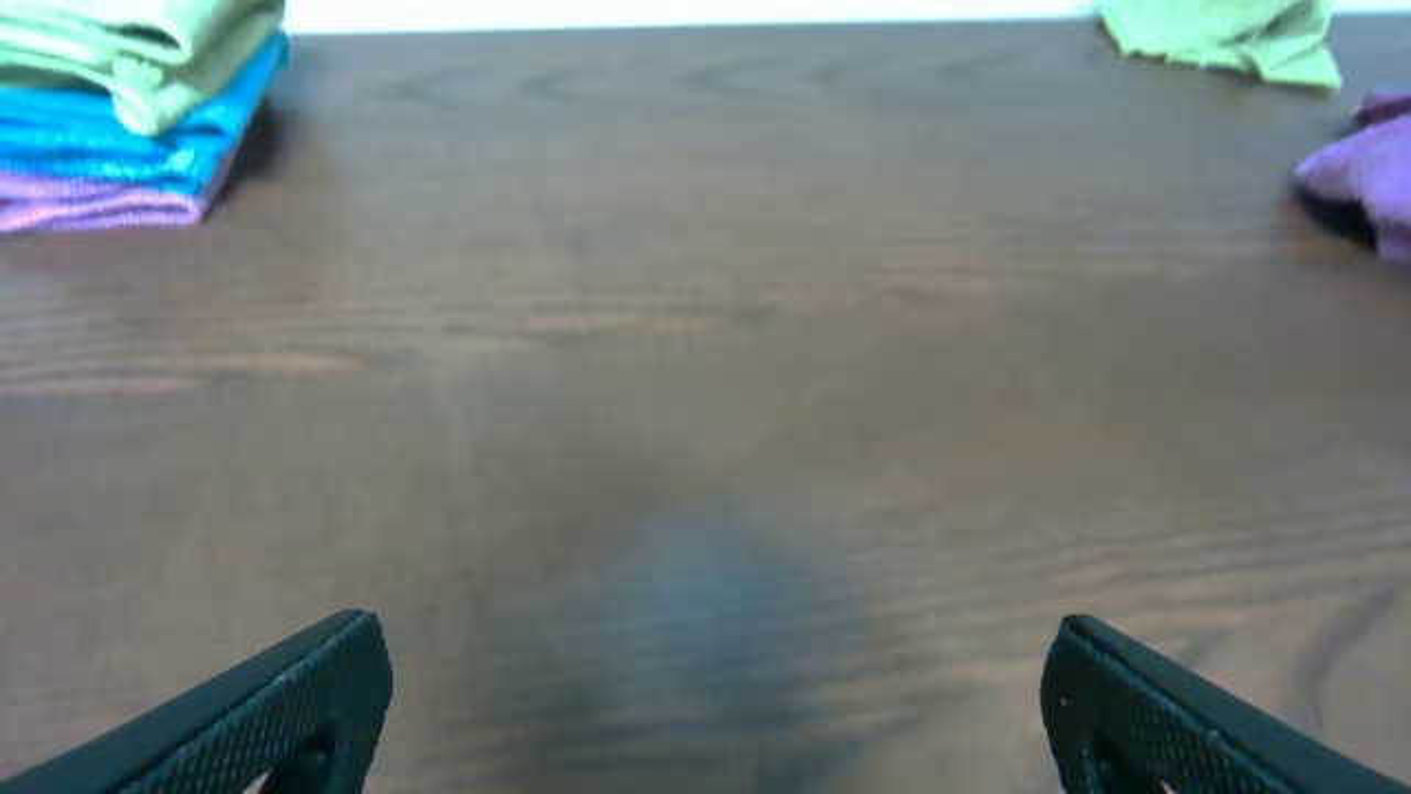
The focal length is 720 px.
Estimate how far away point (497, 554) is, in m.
0.244
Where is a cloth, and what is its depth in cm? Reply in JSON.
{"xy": [1257, 36], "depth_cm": 58.1}
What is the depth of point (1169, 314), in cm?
35.9
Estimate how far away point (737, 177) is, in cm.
41.8
